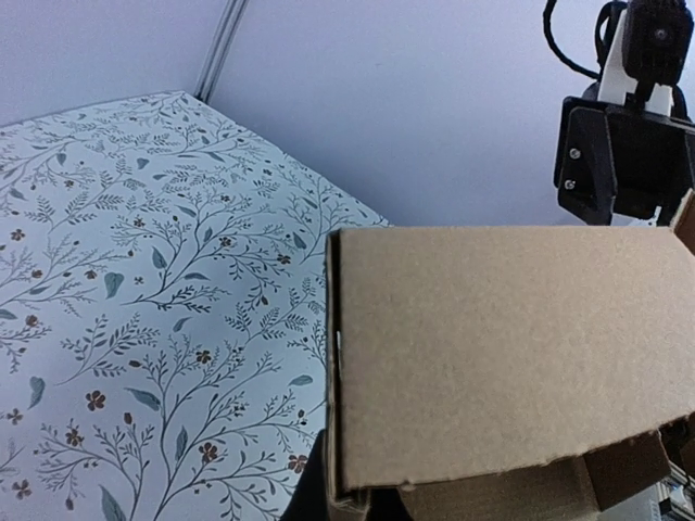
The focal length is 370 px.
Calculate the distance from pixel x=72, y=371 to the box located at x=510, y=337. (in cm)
30.6 cm.
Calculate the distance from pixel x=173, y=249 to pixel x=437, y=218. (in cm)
48.7 cm.
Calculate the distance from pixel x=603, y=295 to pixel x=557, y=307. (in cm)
1.3 cm.
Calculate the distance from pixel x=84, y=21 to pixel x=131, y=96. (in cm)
20.4 cm.
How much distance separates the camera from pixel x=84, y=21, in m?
0.382 m.
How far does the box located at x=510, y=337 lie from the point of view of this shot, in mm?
58 mm.
